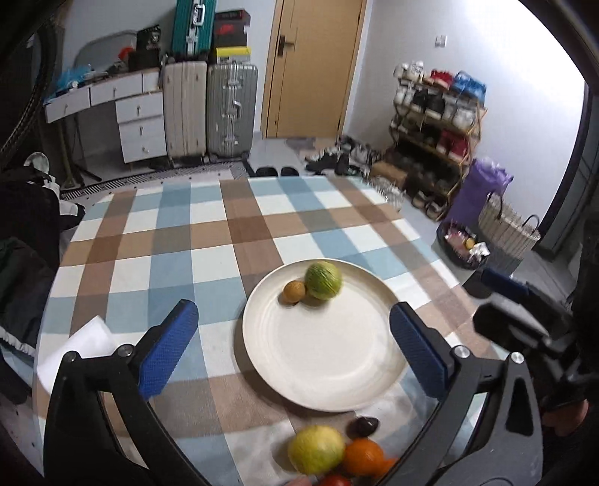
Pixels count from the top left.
Which is closer: the white plate, the green round fruit at (323, 280)?
the white plate
Give me the direct distance from the small brown fruit at (293, 292) to the white plate at (325, 374). Report lengths in centimeters.
10.3 cm
Teleop here, how wide is the green round fruit at (323, 280) so I can set the jaws? Report lengths in centimeters.
4.7 cm
which one closer to camera, the checked tablecloth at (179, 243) or the shoe rack?
the checked tablecloth
